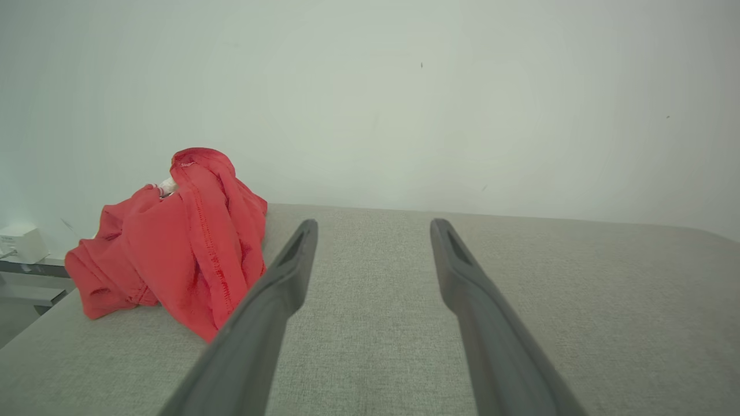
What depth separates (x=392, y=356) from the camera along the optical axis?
22.4 centimetres

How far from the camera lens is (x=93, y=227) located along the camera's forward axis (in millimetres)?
673

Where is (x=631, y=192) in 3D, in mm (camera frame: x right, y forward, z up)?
(624, 641, 20)

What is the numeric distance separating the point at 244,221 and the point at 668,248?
61.1 cm

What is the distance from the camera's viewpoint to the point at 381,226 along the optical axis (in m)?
0.412

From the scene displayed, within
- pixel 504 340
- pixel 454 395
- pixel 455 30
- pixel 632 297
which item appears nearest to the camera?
pixel 504 340

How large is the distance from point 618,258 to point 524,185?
289mm

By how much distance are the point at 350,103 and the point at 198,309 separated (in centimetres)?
45.6

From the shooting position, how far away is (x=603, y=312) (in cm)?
27.3

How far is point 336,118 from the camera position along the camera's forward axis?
0.578m

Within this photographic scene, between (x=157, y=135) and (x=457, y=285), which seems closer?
(x=457, y=285)

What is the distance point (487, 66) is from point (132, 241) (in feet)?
2.004

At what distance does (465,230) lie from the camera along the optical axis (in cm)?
41.6

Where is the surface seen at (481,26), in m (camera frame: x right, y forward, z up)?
(0.214, 0.517, 0.328)

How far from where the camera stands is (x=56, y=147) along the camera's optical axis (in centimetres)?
59.9

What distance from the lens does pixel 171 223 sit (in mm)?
250

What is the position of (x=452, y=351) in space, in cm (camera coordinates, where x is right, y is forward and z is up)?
(7.0, 22.9, -12.4)

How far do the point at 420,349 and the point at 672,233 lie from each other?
1.880 ft

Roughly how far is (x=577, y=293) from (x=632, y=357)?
7.5cm

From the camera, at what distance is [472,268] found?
0.083m

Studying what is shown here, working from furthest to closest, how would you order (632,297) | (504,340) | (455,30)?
(455,30)
(632,297)
(504,340)

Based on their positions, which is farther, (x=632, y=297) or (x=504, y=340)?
(x=632, y=297)

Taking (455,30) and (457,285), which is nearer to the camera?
(457,285)
